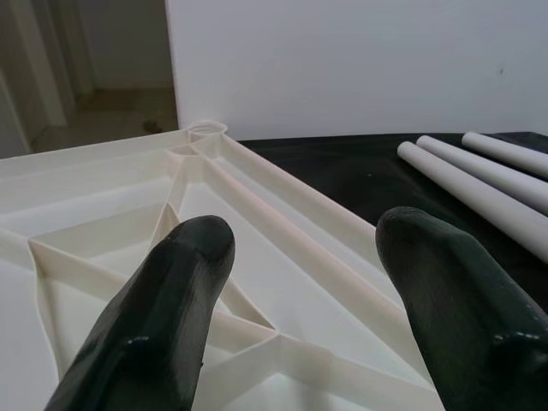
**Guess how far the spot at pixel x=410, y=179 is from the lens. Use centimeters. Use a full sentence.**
Seen from the camera, the spot at pixel x=410, y=179 lies at a depth of 44.8 cm.

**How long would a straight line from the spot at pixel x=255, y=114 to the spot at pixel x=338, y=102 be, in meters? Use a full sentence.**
The segment joining the spot at pixel x=255, y=114 and the spot at pixel x=338, y=102 has a length of 0.130 m.

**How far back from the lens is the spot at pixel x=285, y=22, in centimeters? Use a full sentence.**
Measured from the camera, the spot at pixel x=285, y=22 is 45.8 cm away.

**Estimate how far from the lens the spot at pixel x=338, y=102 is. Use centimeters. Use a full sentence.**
Relative to the camera, the spot at pixel x=338, y=102 sits at a depth of 53.6 cm.

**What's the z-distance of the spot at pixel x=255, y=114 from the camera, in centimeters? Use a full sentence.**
From where the picture was taken, the spot at pixel x=255, y=114 is about 51.6 cm away.

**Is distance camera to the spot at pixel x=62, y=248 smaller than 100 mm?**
Nope

